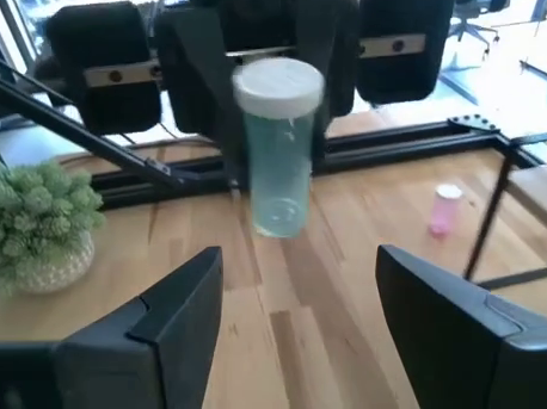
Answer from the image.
Distance from the fingertips to the white cap near (278,82): 0.051 m.
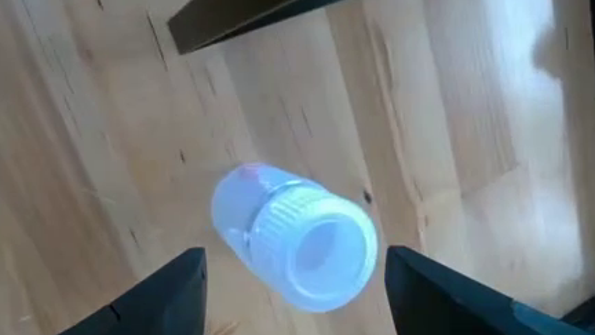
Distance from the fingertips to the white bottle near (299,233): 0.008 m.
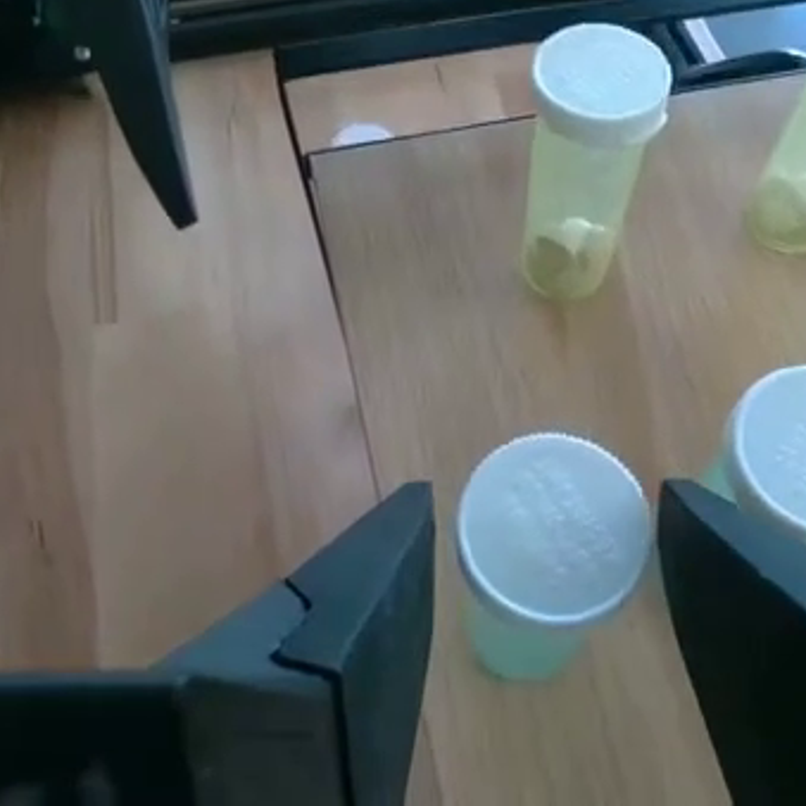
Distance from the fingertips to the small white-capped bottle near (600,67): 0.087 m.
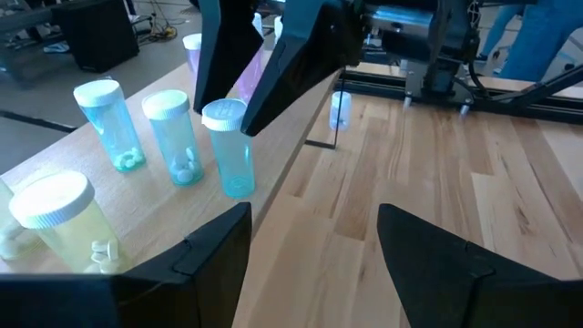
Distance from the fingertips to the white cap near (56,197): 0.103 m.
